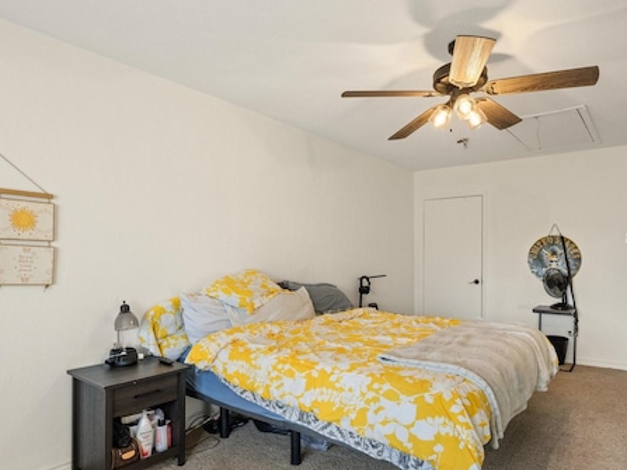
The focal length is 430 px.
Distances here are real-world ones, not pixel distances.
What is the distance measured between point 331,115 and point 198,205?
135cm

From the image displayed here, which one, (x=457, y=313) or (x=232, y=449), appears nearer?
(x=232, y=449)

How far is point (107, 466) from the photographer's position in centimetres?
220

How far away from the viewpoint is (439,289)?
5.58 m

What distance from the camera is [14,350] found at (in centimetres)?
234

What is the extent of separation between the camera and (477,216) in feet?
17.4

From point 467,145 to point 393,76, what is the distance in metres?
2.02

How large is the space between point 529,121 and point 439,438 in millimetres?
3042

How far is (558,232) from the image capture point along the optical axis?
15.5 ft

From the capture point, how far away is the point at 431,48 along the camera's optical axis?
8.02 ft

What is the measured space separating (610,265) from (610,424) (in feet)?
7.07

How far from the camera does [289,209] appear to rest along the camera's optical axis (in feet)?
13.0

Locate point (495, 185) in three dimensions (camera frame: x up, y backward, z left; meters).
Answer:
(0.60, -5.16, -2.27)

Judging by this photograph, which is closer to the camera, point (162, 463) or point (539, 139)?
point (162, 463)

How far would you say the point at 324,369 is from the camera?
213 cm

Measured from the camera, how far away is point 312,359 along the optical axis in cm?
226

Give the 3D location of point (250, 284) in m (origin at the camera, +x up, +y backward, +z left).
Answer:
(-0.37, -3.21, 0.46)

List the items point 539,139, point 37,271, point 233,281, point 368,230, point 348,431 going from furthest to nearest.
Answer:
point 368,230 → point 539,139 → point 233,281 → point 37,271 → point 348,431

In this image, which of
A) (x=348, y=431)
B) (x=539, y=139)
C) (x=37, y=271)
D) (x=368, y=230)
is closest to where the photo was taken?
(x=348, y=431)

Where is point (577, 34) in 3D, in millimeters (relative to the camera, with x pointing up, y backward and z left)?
(1071, -2244, -1417)

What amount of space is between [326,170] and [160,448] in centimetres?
288

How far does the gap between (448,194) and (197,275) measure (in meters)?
3.62

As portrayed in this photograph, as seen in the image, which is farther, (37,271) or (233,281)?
(233,281)
